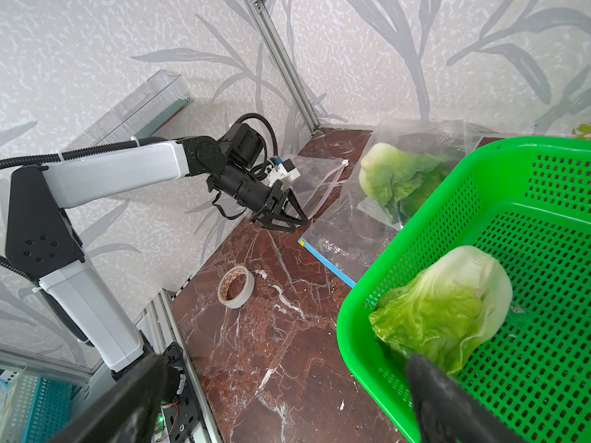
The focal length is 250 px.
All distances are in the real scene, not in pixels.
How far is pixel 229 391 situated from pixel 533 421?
0.429 meters

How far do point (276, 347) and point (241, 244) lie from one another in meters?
0.305

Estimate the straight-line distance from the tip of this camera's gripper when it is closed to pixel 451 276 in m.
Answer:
0.282

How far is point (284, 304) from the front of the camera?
512mm

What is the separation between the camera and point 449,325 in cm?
25.5

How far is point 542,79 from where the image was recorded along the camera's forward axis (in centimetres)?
42.6

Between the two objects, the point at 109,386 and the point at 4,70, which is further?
the point at 109,386

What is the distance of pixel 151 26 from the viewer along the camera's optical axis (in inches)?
22.26

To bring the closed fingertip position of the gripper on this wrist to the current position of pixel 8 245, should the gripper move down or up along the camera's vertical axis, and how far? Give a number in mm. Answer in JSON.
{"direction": "up", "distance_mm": 26}

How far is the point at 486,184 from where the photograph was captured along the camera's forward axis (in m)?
0.397

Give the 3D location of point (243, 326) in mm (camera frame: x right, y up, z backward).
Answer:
(-112, -209, -528)

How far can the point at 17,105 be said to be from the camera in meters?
0.473

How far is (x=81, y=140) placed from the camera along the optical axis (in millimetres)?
541

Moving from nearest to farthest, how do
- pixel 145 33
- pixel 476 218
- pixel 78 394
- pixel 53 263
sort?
1. pixel 53 263
2. pixel 476 218
3. pixel 145 33
4. pixel 78 394

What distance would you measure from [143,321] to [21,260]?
50.3 cm

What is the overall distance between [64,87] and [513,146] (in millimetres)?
827

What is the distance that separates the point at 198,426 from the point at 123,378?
1.621 feet

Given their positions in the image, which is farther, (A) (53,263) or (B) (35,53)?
(B) (35,53)

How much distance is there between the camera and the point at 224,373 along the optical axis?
1.590ft

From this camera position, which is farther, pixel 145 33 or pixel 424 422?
pixel 145 33

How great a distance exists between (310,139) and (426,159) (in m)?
0.467

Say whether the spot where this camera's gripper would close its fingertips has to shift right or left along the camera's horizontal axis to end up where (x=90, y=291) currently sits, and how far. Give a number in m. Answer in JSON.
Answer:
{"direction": "left", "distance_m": 0.296}

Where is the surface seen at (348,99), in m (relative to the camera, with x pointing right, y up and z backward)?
(0.150, 0.329, -0.734)

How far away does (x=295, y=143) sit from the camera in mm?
902

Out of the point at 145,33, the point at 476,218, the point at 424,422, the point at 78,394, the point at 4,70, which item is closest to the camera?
the point at 424,422

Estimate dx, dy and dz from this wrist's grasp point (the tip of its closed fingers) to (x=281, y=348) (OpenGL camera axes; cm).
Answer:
(-2.3, -16.8, -36.3)

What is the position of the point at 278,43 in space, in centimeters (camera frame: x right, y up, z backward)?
(-5.2, 48.8, -73.3)
